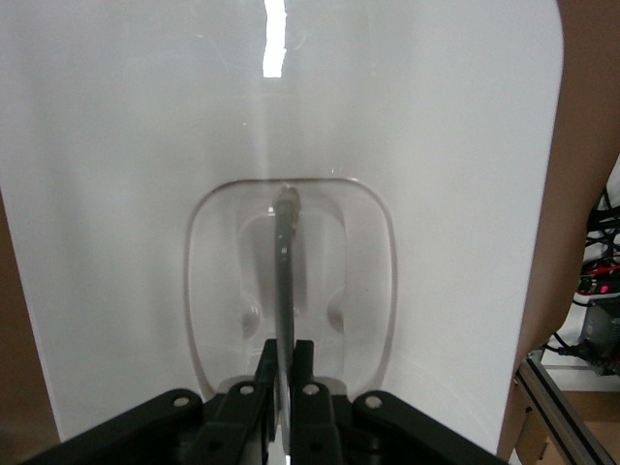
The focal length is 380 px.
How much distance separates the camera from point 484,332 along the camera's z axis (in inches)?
9.41

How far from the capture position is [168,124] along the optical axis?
205mm

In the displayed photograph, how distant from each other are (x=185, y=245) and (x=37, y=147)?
0.095 metres

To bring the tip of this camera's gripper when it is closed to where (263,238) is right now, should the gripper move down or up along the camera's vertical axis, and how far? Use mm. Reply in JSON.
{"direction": "up", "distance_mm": 61}

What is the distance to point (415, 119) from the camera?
0.667ft

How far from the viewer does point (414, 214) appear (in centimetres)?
22.1

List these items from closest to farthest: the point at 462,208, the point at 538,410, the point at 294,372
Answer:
the point at 294,372 < the point at 462,208 < the point at 538,410

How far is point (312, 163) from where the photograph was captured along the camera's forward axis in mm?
210

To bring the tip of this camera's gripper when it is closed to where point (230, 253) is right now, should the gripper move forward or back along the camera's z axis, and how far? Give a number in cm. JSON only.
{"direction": "forward", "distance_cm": 5.8}

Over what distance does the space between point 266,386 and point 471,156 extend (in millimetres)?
162

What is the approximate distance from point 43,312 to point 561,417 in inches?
25.68

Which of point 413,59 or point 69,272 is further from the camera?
point 69,272

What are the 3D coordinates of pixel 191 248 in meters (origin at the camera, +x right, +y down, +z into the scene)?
(-0.073, 0.007, 0.225)

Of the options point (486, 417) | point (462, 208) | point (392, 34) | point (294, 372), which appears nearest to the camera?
point (294, 372)

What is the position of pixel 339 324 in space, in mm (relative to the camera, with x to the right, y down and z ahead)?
(17, 54, 234)

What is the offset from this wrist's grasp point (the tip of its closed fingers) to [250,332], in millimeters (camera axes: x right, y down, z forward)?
(-28, -3, 66)

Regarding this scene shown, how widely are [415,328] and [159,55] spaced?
0.707 feet

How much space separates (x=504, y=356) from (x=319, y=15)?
0.232 m

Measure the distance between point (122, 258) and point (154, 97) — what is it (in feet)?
0.321

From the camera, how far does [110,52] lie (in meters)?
0.190

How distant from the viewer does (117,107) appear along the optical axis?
20.1cm

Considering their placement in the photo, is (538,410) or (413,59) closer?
(413,59)

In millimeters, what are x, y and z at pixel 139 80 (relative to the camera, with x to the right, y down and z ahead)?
(-91, -82, 196)

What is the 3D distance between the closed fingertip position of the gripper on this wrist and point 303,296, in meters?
0.067

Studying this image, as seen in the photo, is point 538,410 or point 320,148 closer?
point 320,148

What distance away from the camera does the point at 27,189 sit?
0.694 feet

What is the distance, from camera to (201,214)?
220 mm
